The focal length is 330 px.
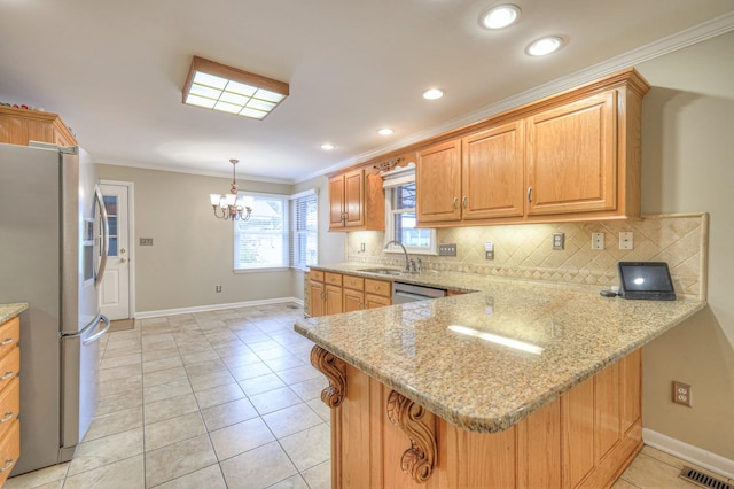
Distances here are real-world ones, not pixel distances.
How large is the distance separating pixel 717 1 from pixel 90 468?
4.07 meters

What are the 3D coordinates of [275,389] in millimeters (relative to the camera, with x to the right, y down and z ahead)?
(-763, 1214, 2770)

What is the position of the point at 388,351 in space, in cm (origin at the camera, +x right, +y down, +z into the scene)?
(6, 32, 98)

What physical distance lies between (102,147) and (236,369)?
3.36m

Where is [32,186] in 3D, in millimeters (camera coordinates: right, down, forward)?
(-1801, -312, 1783)

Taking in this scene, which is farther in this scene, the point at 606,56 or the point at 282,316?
the point at 282,316

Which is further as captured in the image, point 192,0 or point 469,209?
point 469,209

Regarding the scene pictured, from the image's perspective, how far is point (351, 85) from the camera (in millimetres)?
2510

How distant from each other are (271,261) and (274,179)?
1.54 m

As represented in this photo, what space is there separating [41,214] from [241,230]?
419 centimetres

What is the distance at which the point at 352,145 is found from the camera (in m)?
4.08

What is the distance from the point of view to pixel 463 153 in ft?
9.06

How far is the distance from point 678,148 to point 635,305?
99cm

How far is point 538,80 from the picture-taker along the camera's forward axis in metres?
2.42

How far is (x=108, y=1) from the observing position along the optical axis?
1630 mm

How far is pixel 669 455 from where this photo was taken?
1.93m

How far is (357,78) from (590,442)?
98.4 inches

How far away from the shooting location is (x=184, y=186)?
5.38 meters

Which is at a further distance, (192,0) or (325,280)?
(325,280)

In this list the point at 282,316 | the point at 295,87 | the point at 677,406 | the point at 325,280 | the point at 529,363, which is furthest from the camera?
the point at 282,316

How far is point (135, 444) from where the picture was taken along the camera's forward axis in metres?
2.04

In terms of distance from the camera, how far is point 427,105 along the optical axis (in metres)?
2.87

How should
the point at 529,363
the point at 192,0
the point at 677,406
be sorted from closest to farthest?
the point at 529,363 → the point at 192,0 → the point at 677,406
